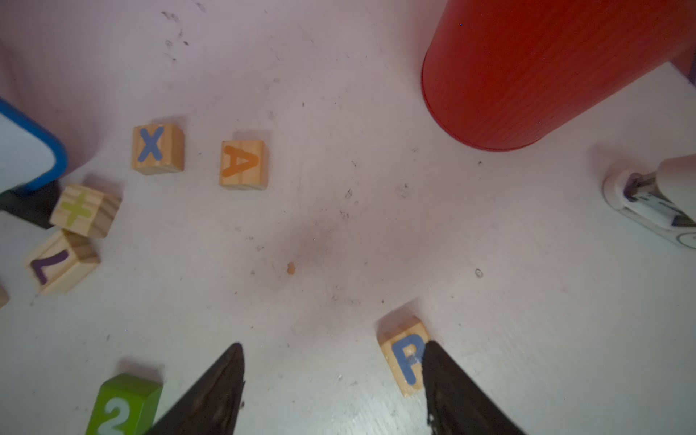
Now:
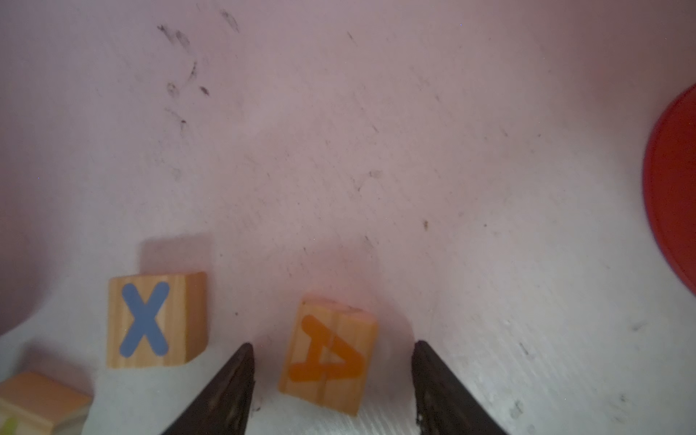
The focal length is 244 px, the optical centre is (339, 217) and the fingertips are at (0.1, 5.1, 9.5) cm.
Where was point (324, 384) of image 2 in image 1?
[241, 173]
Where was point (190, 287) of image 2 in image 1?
[175, 133]
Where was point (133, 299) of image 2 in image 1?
[145, 135]
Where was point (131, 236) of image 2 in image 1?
[144, 115]
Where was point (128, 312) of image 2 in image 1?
[142, 141]
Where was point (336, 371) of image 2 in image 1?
[245, 167]
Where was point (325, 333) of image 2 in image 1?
[236, 151]
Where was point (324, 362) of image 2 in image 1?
[239, 164]
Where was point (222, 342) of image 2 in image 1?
[191, 167]
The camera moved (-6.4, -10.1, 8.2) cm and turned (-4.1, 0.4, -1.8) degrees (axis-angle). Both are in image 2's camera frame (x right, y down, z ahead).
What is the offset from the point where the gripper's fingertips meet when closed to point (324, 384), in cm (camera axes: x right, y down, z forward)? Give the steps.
Match in image 1: (241, 173)
Lens distortion: small
With the camera's turn undone = (241, 173) rotated by (4.1, -0.4, 1.8) degrees = (239, 151)
Disparity in y = 151 − 384 = -233 px
Pixels from centre = 151 − 217 = -66 px
Depth = (focal length × move down − pixels from centre × move ahead) / disparity = (244 × (-10.1) − (-66) × 8.2) / (-233) = (-2464.4 − (-541.2)) / (-233) = -1923.2 / (-233) = 8.3 cm
Right of the camera ≈ -0.5 cm
Down from the camera ≈ 5.3 cm
Offset = (right, down, depth) − fingertips = (-0.5, 5.3, 8.3) − (0.1, 5.1, 9.5) = (-0.6, 0.2, -1.2) cm
Between the fingers? yes
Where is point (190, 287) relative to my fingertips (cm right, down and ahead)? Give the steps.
Match in image 1: (175, 133)
Lens distortion: small, but non-square pixels can throw off triangulation
Depth ≈ 9.6 cm
Right of the camera ≈ -5.9 cm
Down from the camera ≈ 2.6 cm
Offset = (right, down, depth) − fingertips = (-5.9, 2.6, 9.6) − (0.1, 5.1, 9.5) = (-6.0, -2.5, 0.1) cm
Between the fingers? no
